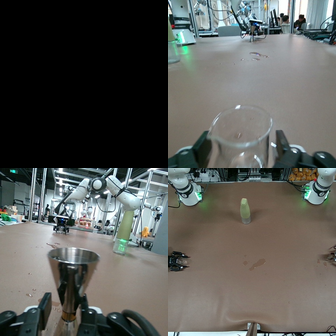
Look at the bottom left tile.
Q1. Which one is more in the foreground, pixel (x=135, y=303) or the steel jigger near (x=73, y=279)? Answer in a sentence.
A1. Of pixel (x=135, y=303) and the steel jigger near (x=73, y=279), the shallower in depth is the steel jigger near (x=73, y=279).

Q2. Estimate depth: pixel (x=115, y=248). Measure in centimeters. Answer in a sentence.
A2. Looking through the camera, pixel (x=115, y=248) is about 78.4 centimeters away.

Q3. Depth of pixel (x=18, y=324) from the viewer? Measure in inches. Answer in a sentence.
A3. Pixel (x=18, y=324) lies at roughly 4.0 inches from the camera.

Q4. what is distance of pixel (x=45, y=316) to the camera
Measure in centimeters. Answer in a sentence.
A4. The depth of pixel (x=45, y=316) is 12.8 centimeters.

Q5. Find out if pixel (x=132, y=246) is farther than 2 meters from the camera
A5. nope

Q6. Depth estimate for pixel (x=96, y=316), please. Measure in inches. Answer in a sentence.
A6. Pixel (x=96, y=316) is at a depth of 4.4 inches.

